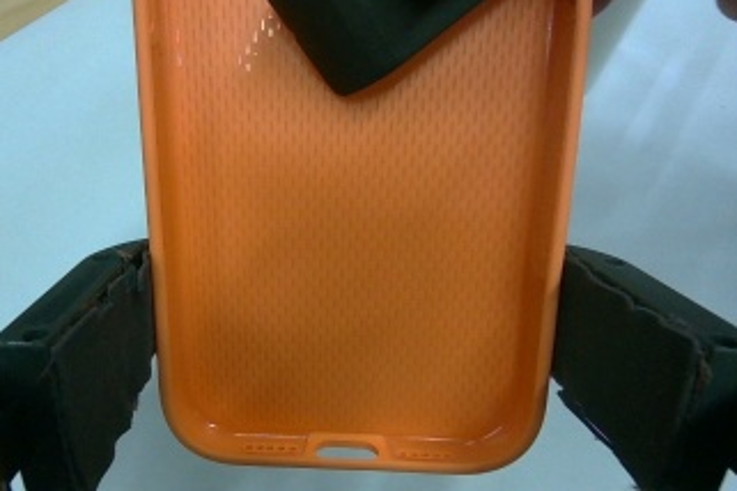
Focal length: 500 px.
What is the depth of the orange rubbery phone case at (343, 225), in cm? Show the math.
Actual size ≈ 7.2 cm
Edges: (150, 225), (565, 225)
Size in the image = 565 - 150 = 415 px
Distance from the camera = focal length · actual size / size in the image = 500 · 7.2 / 415 = 8.7 cm
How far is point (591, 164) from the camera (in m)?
0.26
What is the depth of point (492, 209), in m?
0.09
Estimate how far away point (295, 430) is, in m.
0.10
